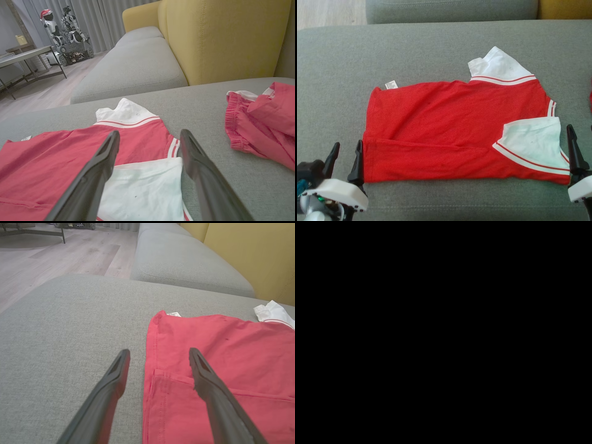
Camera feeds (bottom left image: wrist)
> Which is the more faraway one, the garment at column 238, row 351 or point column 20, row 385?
The farther one is the garment at column 238, row 351.
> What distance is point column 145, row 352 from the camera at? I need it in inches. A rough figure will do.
Approximately 9 in.
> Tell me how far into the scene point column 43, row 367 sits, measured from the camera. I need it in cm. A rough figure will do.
Somewhere near 20 cm.
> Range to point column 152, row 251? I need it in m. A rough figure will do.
Estimated at 0.77 m.
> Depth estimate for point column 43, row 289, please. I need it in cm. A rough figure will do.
Maybe 36 cm.
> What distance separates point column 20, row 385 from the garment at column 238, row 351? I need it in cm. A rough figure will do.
Somewhere around 31 cm.
